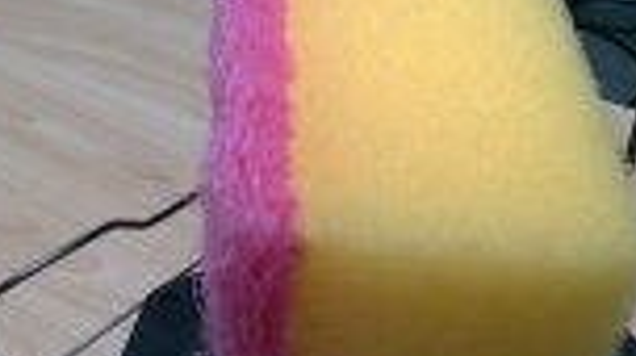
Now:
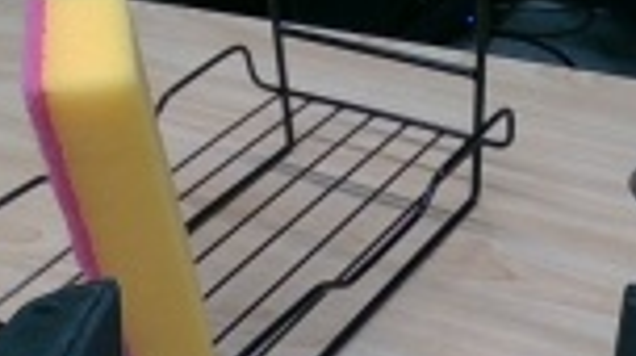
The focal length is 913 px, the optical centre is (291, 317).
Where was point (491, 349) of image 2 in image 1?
out of view
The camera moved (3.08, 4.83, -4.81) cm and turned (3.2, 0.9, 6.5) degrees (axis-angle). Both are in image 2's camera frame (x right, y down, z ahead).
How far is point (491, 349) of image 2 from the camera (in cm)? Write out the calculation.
In image 1: out of view, so can't triangulate
Depth by eye ~ 34.0 cm
